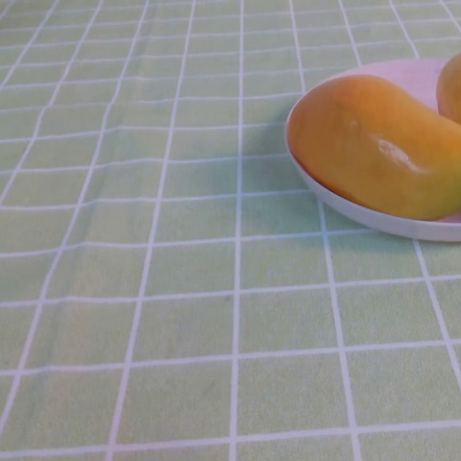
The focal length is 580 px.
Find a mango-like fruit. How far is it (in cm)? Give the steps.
Position in the image: (374, 144)
Endpoints: (354, 202), (416, 99)
Size in the image = sqrt((416 - 354)^2 + (202 - 99)^2) = 120 px
Real size ≈ 6.3 cm
Distance = focal length * real size / size in the image = 580 * 6.3 / 120 = 30.4 cm
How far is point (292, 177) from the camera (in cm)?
36.3
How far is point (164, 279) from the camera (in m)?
0.302
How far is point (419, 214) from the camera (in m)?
0.292
